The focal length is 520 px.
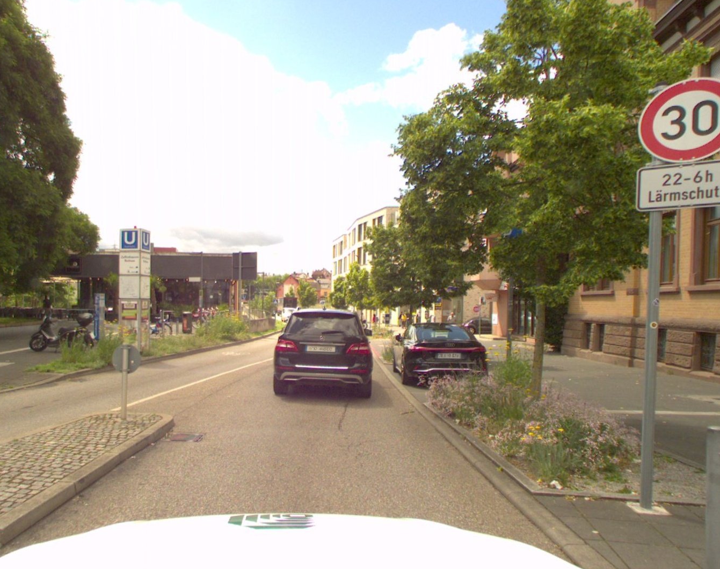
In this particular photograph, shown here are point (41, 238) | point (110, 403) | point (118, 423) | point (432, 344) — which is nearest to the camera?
point (118, 423)

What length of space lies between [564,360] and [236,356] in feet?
36.1

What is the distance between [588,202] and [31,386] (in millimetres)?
10341

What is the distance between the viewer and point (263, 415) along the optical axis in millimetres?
7759

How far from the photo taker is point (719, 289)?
1378cm

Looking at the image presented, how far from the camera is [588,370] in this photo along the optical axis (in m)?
15.7

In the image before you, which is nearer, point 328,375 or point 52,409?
point 52,409

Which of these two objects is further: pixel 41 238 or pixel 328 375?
pixel 41 238

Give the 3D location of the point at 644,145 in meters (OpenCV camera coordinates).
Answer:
(2.08, -1.02, 4.52)

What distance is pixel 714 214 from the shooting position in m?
14.7

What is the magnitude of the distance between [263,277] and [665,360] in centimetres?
2911

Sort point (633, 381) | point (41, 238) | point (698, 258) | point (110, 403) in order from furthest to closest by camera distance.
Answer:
point (41, 238) > point (698, 258) > point (633, 381) > point (110, 403)

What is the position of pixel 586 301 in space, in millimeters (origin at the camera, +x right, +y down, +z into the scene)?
(7907, 681, 20859)

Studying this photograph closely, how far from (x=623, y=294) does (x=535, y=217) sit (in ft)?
45.2

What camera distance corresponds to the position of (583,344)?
813 inches

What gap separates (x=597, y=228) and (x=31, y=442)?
6.72 metres

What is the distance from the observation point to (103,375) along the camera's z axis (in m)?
11.8

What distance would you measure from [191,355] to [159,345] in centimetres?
119

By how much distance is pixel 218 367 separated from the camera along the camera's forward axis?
1434cm

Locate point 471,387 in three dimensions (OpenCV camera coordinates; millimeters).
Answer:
(1597, 1568, 8289)

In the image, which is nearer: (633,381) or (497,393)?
(497,393)

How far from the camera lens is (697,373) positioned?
14209 mm

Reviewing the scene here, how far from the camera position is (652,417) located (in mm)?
8461
